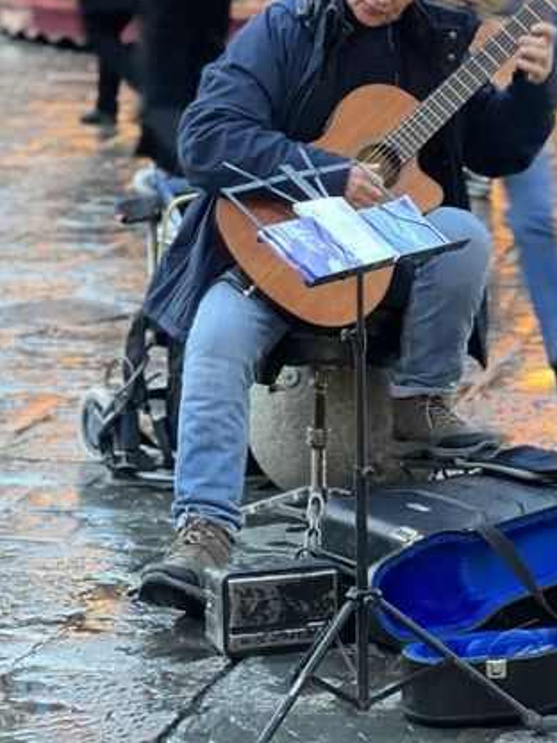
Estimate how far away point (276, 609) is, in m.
4.262
